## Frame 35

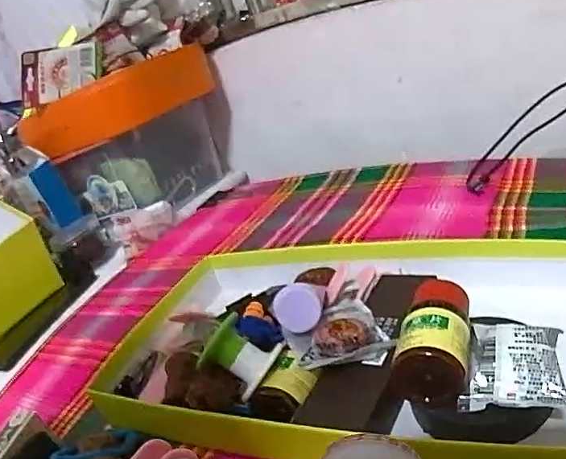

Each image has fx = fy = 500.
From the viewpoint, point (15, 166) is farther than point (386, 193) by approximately 33.2 cm.
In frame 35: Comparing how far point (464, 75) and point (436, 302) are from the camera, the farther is point (464, 75).
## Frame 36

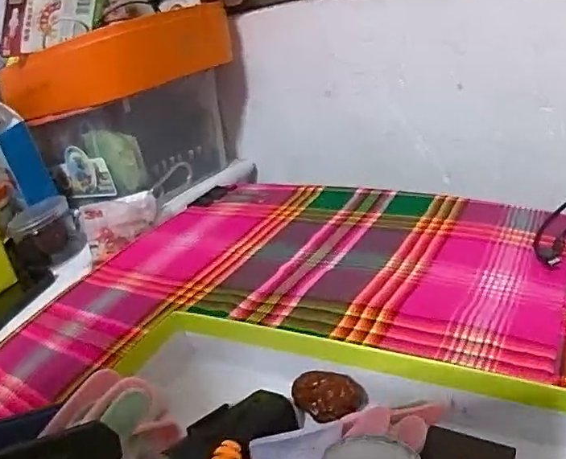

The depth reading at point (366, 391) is 21.2 cm.
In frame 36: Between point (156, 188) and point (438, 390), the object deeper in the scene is point (156, 188).
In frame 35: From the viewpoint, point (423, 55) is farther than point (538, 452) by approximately 45.3 cm.
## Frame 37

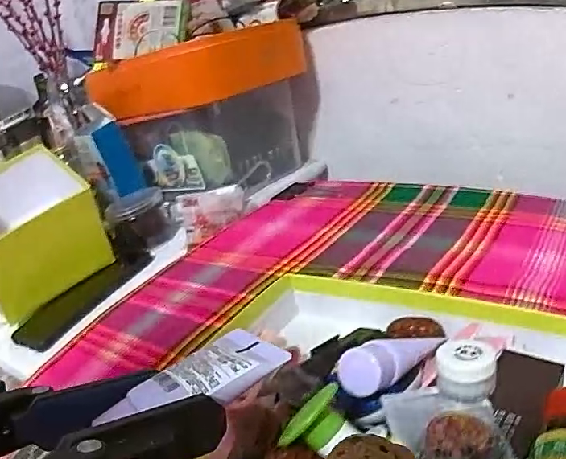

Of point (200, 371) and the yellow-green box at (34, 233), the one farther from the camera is the yellow-green box at (34, 233).
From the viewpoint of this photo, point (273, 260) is 45.5 cm away.
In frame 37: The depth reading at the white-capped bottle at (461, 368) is 19.4 cm.
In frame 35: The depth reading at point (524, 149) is 57.8 cm.
